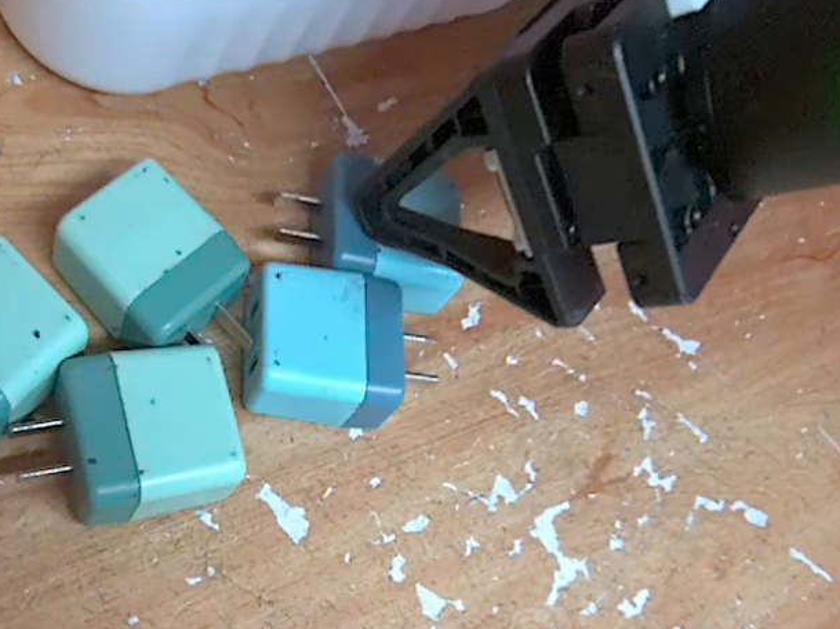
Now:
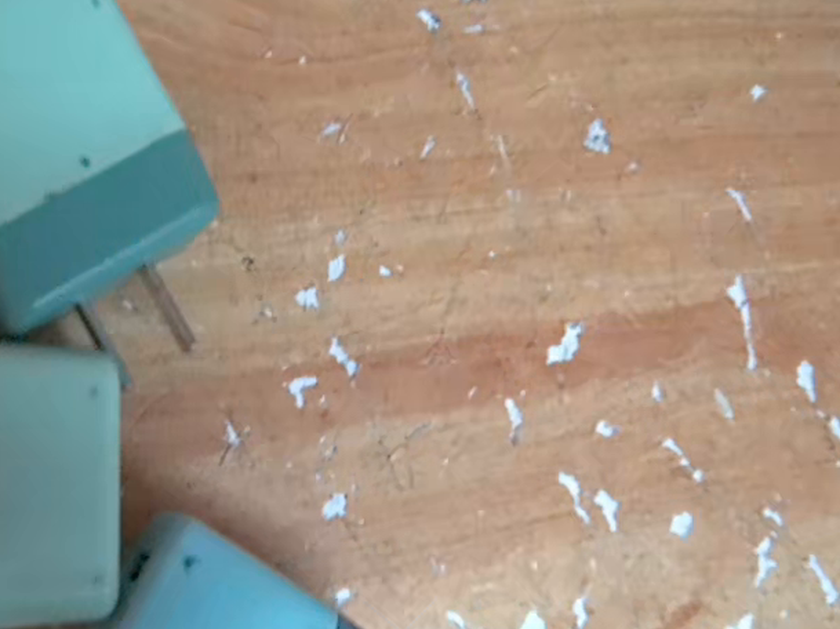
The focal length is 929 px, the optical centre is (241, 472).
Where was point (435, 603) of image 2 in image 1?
[434, 478]
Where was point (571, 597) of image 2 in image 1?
[522, 463]
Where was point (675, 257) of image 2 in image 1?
hidden
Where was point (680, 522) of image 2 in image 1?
[580, 407]
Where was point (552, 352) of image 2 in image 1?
[464, 322]
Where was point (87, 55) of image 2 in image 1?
[167, 205]
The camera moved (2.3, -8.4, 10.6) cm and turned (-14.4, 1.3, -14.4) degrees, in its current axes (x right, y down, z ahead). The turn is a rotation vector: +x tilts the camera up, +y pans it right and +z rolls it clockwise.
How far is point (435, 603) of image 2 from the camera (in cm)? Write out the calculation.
Match in image 1: (434, 478)
Lens distortion: small, but non-square pixels can throw off triangulation
Estimated depth ≈ 19.3 cm
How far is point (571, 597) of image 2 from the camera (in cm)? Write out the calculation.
Match in image 1: (522, 463)
Lens distortion: small
With the camera's turn undone = (522, 463) rotated by (14.4, -1.3, 14.4) degrees = (529, 298)
Shift in y = 298 - 597 = -299 px
Pixels from centre = 298 - 472 = -174 px
Depth = (focal length × move down - pixels from centre × move ahead) / shift = (929 × (-8.4) - (-174) × 10.6) / (-299) = (-7803.6 - (-1844.4)) / (-299) = -5959.2 / (-299) = 19.9 cm
